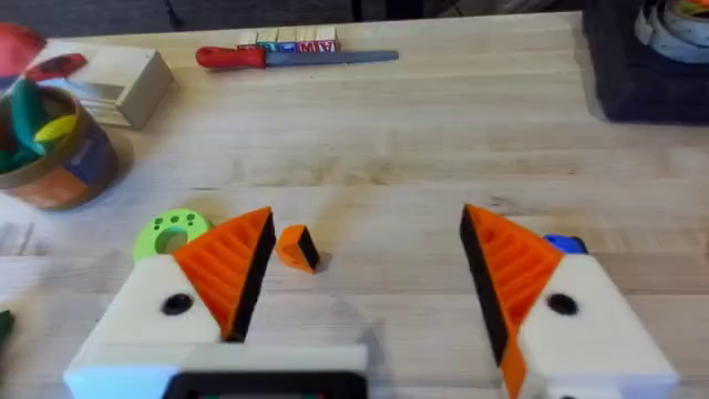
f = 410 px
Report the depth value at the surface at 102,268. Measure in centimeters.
47.3

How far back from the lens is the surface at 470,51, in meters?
0.609

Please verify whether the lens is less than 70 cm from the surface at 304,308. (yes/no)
Yes

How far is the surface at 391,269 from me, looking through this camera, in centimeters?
44.6

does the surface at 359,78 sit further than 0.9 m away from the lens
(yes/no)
No

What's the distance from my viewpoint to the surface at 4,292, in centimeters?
46.8

